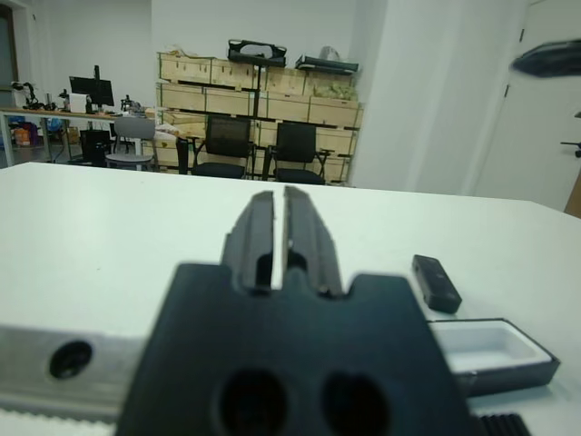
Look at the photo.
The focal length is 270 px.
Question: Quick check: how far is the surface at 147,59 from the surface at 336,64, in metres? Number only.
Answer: 2.261

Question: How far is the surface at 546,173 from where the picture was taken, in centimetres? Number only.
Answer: 191.0

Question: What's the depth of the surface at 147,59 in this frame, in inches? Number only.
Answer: 127.8

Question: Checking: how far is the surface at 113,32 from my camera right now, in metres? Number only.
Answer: 3.144

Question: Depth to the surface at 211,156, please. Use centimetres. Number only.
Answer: 268.1

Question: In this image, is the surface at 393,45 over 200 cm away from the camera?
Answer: Yes.

